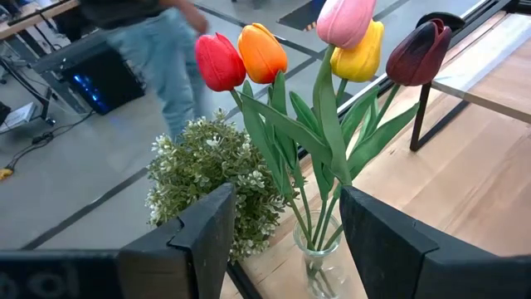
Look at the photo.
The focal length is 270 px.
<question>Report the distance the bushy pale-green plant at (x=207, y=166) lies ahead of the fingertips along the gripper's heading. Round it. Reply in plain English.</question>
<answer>The approach-axis offset between the TCP and the bushy pale-green plant at (x=207, y=166) is 6 inches.</answer>
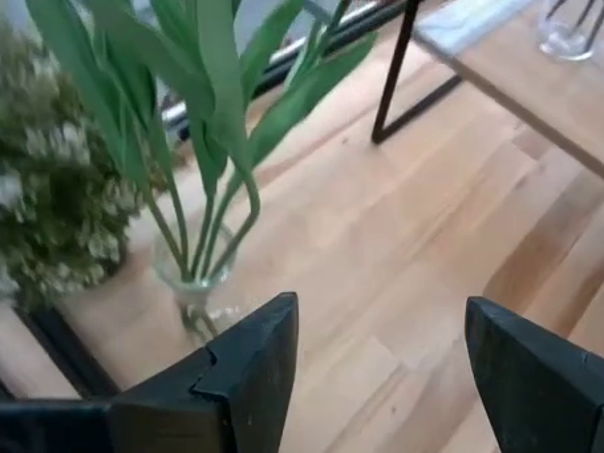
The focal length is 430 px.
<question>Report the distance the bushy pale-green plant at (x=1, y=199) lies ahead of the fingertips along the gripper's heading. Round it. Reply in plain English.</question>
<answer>The approach-axis offset between the TCP and the bushy pale-green plant at (x=1, y=199) is 4 inches.</answer>
